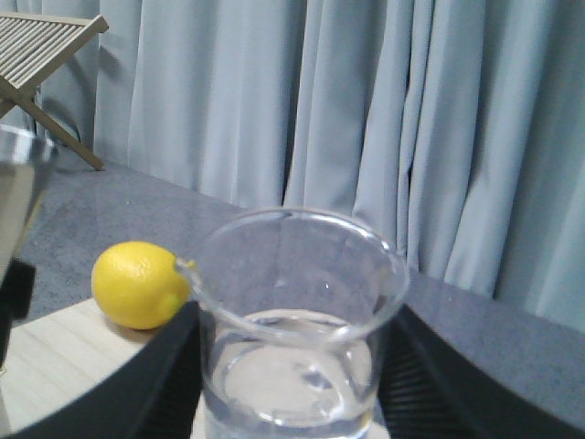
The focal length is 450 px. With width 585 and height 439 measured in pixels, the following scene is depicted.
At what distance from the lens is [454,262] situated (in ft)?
1.904

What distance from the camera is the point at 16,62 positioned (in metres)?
0.796

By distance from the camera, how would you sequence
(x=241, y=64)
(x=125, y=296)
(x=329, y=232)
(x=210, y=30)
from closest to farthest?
(x=329, y=232), (x=125, y=296), (x=241, y=64), (x=210, y=30)

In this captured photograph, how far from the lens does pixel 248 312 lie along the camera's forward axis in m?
0.118

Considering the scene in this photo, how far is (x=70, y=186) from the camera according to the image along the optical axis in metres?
0.740

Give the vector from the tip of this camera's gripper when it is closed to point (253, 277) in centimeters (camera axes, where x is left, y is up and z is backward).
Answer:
(1.2, 1.4, 0.1)

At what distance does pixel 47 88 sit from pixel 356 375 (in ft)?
3.455

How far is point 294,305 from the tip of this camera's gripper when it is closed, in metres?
0.007

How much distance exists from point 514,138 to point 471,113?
62 mm

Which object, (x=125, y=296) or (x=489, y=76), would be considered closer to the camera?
(x=125, y=296)

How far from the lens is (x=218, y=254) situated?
0.113 meters

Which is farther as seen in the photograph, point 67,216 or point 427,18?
point 67,216

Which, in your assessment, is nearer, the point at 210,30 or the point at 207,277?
the point at 207,277

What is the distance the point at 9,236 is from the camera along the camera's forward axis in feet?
0.460

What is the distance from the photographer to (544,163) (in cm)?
51.6

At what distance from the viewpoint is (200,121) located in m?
0.799

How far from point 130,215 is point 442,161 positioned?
17.24 inches

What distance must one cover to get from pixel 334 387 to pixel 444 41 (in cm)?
51.6

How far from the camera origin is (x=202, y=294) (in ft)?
0.318

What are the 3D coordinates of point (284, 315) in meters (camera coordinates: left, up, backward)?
(0.003, -0.028, -0.120)

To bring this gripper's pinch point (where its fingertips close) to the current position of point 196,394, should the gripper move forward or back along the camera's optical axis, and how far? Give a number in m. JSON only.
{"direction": "back", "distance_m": 0.019}

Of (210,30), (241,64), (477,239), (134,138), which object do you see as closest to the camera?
(477,239)

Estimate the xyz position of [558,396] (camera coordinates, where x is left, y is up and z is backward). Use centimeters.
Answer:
(-22.4, -15.9, -38.4)

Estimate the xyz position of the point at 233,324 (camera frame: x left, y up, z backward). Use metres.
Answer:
(0.012, -0.022, -0.086)

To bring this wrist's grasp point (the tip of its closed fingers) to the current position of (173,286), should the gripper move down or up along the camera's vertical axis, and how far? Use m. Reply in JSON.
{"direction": "down", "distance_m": 0.027}

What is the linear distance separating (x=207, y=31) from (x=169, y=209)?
1.017 ft

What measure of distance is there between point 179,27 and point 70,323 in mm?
554
